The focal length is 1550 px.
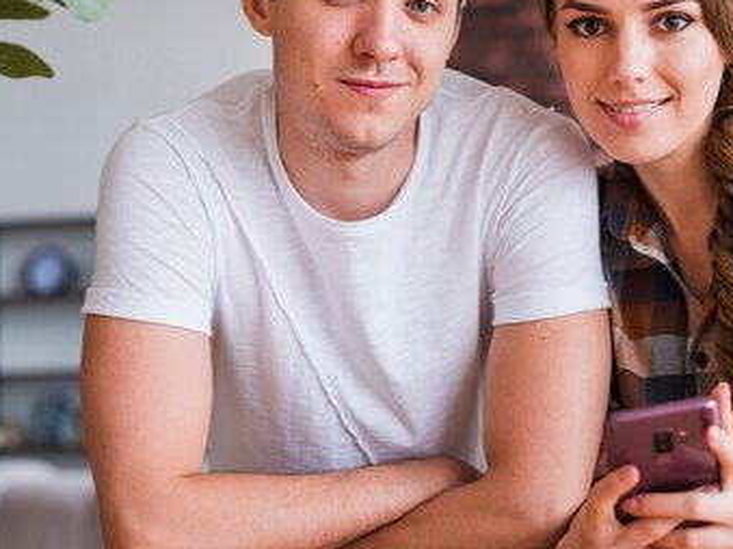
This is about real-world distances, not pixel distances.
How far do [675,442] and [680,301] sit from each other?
509mm

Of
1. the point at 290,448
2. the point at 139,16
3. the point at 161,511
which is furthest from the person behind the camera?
the point at 139,16

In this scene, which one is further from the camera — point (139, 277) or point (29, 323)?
point (29, 323)

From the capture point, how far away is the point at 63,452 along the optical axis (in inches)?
216

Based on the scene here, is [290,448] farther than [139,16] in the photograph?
No

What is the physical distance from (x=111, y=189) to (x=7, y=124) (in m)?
4.11

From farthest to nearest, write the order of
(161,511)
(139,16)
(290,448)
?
(139,16)
(290,448)
(161,511)

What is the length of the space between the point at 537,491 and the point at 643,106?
38cm

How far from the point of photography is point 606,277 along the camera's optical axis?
5.20 ft

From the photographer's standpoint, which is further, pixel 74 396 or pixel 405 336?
pixel 74 396

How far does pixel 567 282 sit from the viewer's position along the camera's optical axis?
145cm

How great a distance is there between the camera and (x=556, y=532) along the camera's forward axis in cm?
136

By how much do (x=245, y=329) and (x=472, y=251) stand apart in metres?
0.24

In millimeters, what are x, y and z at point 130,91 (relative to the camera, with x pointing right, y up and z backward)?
(-795, 617, -5235)

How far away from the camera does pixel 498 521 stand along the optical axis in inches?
53.3

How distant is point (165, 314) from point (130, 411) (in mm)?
95

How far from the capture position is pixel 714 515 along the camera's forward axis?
110 centimetres

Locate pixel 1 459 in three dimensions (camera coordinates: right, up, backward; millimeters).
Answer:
(-1275, -644, -5479)

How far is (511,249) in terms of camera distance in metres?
1.49

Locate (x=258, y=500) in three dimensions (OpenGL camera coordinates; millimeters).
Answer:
(-93, -193, -1344)

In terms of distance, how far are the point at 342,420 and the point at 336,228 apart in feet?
0.63

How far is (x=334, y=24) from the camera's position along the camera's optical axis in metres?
1.52

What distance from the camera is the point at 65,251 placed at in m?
5.55
